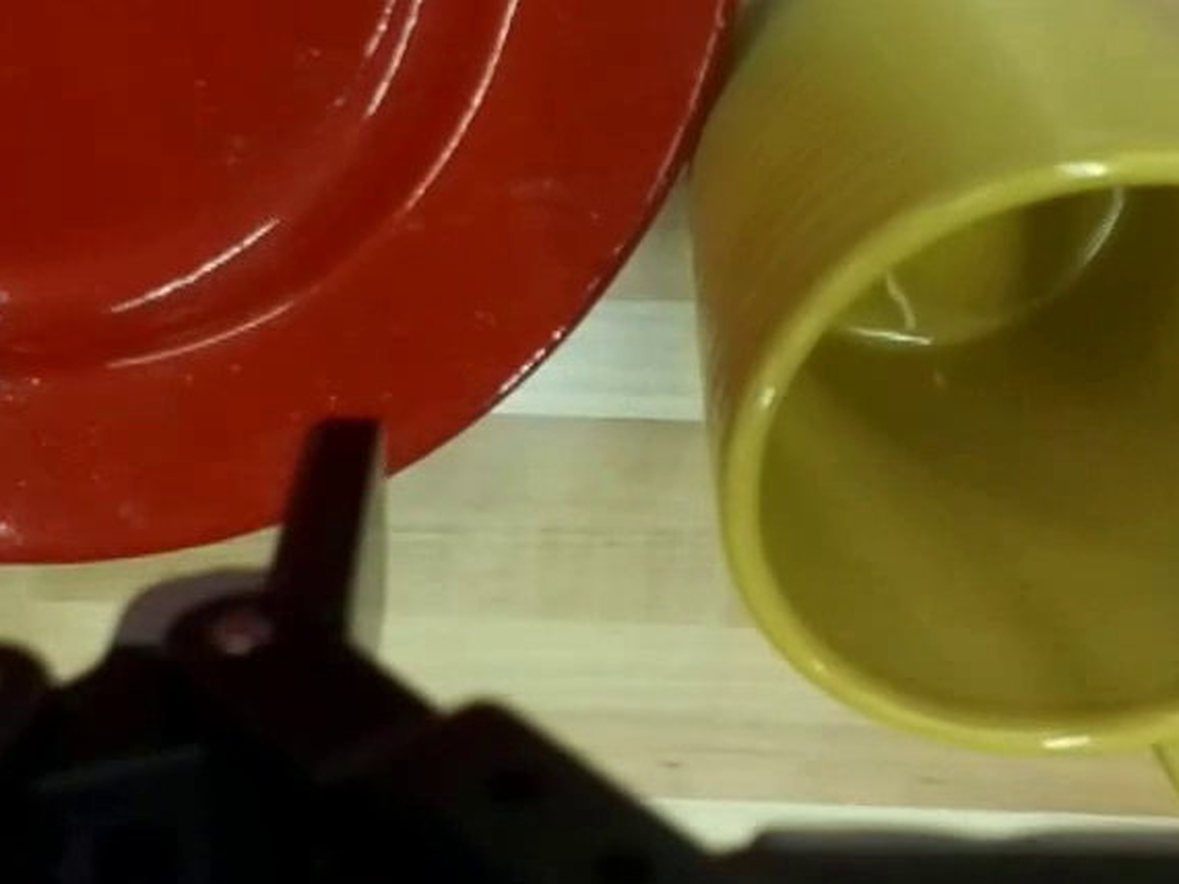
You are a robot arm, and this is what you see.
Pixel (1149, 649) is 0.095m above the table.
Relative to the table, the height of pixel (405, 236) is 0.019m.
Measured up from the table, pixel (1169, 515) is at 0.072m.
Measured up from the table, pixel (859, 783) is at 0.000m.
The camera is 0.250m above the table.
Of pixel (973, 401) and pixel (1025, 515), pixel (1025, 515) is higher.
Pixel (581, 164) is 0.022m above the table.
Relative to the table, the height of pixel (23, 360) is 0.015m.
